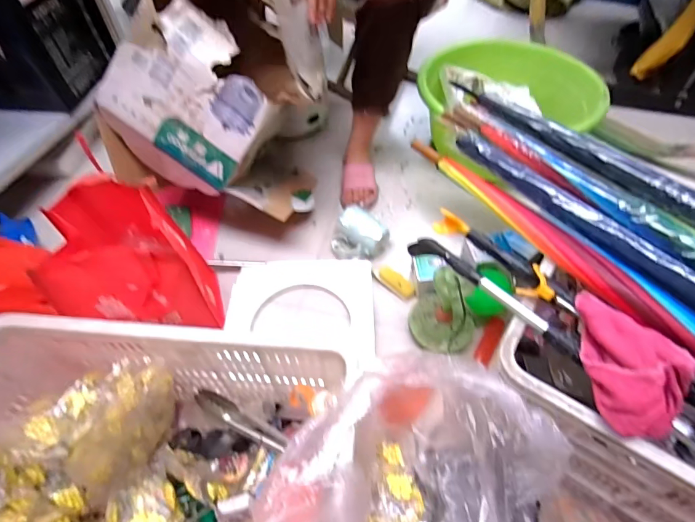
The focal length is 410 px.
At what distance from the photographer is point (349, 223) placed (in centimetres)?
94.1

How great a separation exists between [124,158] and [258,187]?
0.29 meters

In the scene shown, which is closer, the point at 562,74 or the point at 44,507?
the point at 44,507

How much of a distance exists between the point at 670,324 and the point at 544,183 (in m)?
0.27

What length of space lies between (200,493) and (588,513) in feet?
1.83

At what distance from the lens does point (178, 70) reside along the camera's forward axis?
0.79m

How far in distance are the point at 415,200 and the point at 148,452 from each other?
2.681ft

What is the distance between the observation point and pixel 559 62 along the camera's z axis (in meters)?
1.02

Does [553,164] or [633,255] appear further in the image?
[553,164]

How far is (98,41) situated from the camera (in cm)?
118.0

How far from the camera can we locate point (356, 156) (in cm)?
106.5

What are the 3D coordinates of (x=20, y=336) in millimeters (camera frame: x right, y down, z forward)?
(-500, 115, 634)

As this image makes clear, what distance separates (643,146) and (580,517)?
1.00m

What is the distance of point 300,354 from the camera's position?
565 mm

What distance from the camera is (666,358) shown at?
447 millimetres

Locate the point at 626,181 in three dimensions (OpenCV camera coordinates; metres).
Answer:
(0.418, -0.118, 0.599)

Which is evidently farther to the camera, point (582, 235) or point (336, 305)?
point (336, 305)

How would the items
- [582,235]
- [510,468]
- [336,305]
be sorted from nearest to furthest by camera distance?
[510,468] < [582,235] < [336,305]

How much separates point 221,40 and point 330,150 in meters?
0.51

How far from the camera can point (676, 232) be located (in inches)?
21.59

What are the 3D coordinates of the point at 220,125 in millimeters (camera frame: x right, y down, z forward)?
(-254, -271, 817)

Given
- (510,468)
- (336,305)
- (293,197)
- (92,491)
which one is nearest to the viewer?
(510,468)

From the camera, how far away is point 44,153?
3.582 ft
